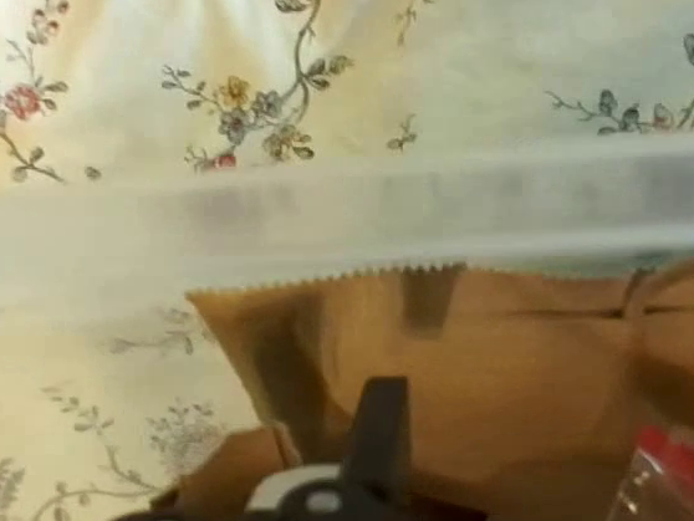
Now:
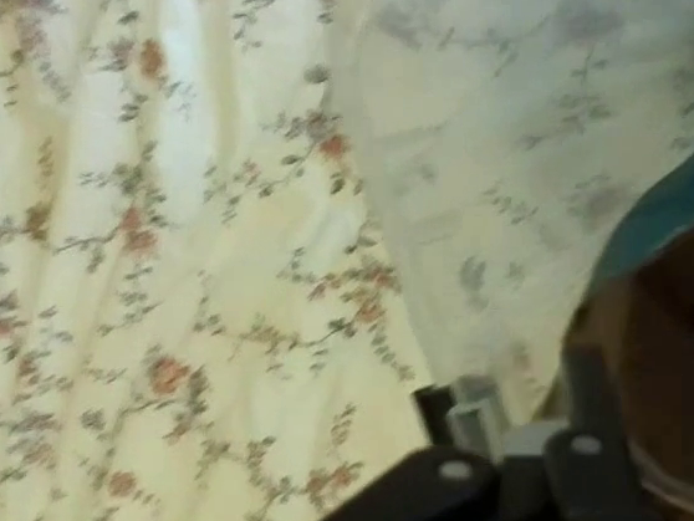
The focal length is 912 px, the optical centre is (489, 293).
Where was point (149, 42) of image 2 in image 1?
out of view
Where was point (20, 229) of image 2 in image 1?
out of view
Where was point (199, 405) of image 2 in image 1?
out of view
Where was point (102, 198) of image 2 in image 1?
out of view
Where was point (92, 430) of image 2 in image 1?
out of view
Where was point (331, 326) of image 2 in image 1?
out of view
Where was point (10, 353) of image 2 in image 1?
out of view
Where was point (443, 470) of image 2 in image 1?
on the gripper
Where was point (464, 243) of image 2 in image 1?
[1, 437]
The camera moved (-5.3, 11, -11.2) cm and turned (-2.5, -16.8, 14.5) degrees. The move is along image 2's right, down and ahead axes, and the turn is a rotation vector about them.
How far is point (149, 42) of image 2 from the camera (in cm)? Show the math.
Match in image 1: out of view, so can't triangulate
Depth: about 57.9 cm
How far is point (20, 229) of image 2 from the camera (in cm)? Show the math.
Match in image 1: out of view, so can't triangulate
Depth: about 67.9 cm
